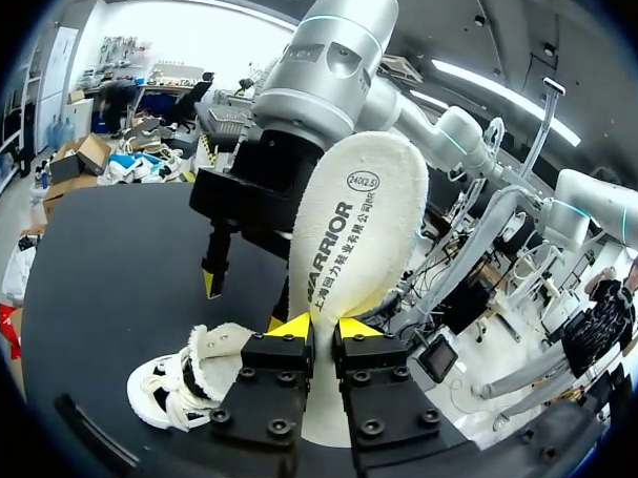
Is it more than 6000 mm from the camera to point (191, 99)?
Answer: no
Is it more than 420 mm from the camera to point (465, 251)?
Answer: yes
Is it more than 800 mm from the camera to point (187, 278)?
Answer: no
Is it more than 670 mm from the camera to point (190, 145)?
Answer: yes
